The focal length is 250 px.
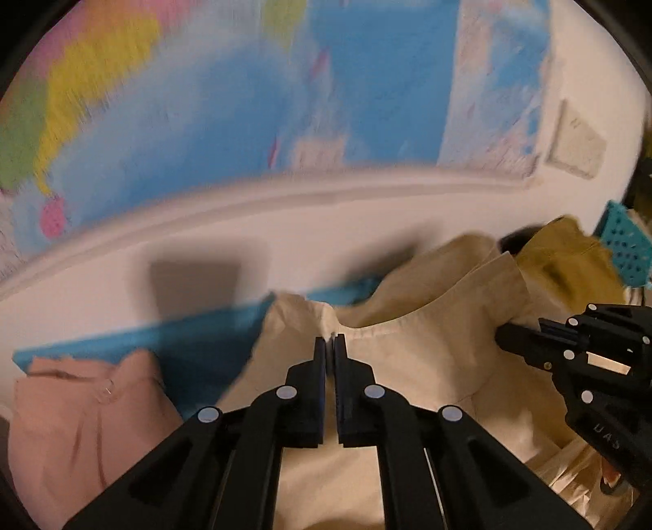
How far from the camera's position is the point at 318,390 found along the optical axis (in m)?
0.086

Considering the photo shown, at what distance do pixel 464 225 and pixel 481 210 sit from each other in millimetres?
25

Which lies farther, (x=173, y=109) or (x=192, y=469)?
(x=173, y=109)

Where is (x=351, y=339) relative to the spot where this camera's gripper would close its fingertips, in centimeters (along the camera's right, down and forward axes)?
(1.7, 0.2, 2.1)

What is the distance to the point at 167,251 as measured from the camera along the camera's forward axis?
5.82 inches

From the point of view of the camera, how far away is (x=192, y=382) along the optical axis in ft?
0.672

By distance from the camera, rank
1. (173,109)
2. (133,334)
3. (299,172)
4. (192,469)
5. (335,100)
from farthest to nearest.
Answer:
1. (133,334)
2. (299,172)
3. (335,100)
4. (173,109)
5. (192,469)

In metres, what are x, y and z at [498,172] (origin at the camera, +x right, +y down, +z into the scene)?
(0.165, -0.102, 0.177)

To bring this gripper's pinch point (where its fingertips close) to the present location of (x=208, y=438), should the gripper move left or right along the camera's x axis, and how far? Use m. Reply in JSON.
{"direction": "left", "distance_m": 0.033}

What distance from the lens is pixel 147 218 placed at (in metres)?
0.125

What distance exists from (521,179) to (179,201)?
0.314m

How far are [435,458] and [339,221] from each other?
0.513 ft

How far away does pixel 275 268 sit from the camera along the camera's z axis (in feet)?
0.626

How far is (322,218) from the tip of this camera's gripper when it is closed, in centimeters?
8.8

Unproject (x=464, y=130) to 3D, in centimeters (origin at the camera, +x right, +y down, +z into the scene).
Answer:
(10.6, -11.2, 14.0)

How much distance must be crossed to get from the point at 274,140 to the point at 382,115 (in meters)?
0.066

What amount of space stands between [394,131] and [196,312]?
0.210 metres

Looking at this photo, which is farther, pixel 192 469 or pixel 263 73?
pixel 263 73

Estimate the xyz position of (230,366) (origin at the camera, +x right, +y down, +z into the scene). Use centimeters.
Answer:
(-8.9, 8.2, 21.6)

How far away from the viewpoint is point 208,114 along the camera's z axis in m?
0.097

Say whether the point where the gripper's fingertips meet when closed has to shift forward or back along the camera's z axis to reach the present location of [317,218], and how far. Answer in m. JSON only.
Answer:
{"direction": "forward", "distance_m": 0.040}

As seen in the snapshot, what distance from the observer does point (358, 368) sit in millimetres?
99

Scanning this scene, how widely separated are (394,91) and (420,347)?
0.164 metres

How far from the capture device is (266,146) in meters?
0.122

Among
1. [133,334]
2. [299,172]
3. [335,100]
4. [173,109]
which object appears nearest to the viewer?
[173,109]

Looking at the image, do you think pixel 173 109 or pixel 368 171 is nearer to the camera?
pixel 173 109

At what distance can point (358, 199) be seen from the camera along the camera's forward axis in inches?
6.60
